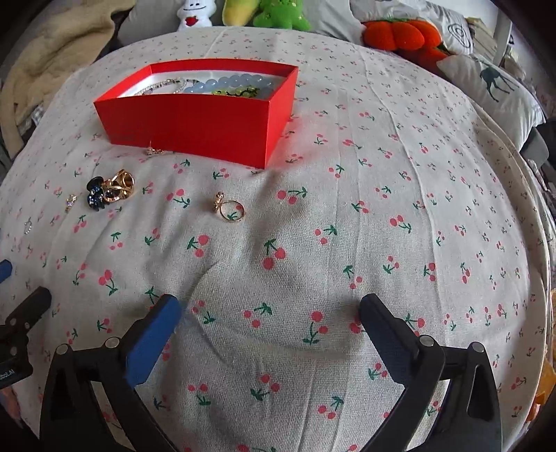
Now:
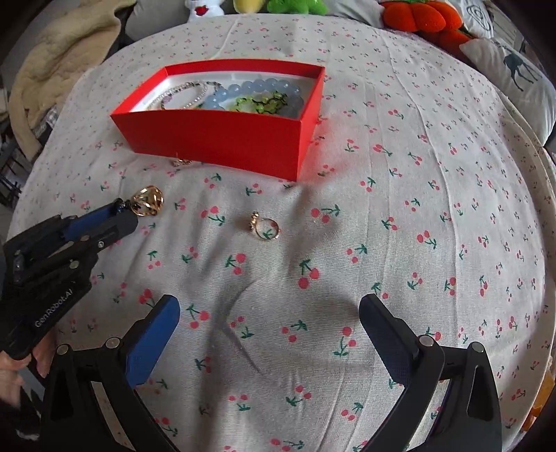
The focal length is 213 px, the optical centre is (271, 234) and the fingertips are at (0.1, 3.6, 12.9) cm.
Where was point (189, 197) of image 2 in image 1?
[157, 182]
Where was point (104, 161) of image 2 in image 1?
[81, 150]
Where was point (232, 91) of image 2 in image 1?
[209, 85]
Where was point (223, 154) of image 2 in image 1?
[195, 142]
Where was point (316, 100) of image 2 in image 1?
[288, 95]
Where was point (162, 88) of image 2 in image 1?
[144, 84]
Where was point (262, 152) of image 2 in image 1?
[231, 137]
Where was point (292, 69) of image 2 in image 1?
[266, 68]
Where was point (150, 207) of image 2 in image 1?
[119, 189]
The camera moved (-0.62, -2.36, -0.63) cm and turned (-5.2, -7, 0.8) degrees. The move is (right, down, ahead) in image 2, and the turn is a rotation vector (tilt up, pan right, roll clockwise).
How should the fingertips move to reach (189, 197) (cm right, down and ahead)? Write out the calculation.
Match in image 1: (157, 182)
Lens distortion: too large to triangulate
Depth by eye ≈ 15.6 cm
Right of the camera ≈ -6.4 cm
Down from the camera ≈ -2.9 cm
Offset = (right, down, depth) - fingertips = (-6.4, -2.9, 15.6) - (0.1, 3.6, 12.9) = (-6.5, -6.5, 2.7) cm
Between the fingers? no
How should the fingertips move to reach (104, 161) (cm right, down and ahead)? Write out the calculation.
Match in image 1: (81, 150)
Lens distortion: too large to triangulate
Depth by eye ≈ 17.8 cm
Right of the camera ≈ -19.2 cm
Down from the camera ≈ -8.4 cm
Offset = (right, down, depth) - fingertips = (-19.2, -8.4, 17.8) - (0.1, 3.6, 12.9) = (-19.3, -12.0, 4.9) cm
Between the fingers? no
